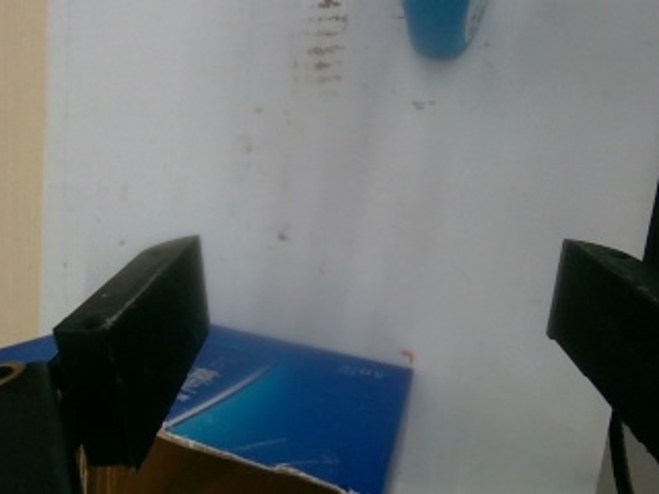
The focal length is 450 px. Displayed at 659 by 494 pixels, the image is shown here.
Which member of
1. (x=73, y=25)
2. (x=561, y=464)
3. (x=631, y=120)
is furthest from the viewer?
(x=73, y=25)

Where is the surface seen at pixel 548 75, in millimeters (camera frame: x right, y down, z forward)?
(150, -117, 302)

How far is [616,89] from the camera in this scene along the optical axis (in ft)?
0.959

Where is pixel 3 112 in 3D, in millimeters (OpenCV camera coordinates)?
(-322, -133, 441)

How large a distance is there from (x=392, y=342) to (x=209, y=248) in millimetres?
171

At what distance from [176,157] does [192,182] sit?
2.6 cm

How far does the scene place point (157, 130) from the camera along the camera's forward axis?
383 millimetres

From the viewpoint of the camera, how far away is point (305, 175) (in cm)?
35.2

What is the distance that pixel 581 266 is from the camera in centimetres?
9.0

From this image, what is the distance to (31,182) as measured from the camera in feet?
1.433

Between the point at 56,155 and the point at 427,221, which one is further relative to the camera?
the point at 56,155

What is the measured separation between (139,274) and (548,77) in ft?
1.019

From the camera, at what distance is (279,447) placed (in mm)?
216

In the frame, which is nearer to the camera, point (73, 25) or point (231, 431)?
point (231, 431)

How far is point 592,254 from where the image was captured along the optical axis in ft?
0.288

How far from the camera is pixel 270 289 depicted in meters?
0.369

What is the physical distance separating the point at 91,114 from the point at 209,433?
12.43 inches

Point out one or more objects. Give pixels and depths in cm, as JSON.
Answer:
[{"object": "carton", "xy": [299, 410], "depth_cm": 25.4}, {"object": "bottle", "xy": [443, 25], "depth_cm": 25.7}]
